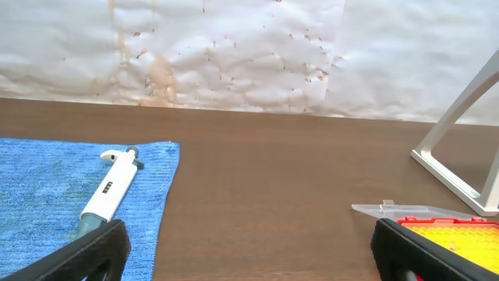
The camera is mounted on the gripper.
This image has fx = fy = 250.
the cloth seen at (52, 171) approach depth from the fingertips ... 21.7cm.
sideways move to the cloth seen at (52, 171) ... Left: 29.3cm.
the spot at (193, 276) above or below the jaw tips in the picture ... Below.
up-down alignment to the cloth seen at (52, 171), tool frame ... Down: 12.7cm.
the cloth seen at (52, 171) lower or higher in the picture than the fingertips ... Higher.
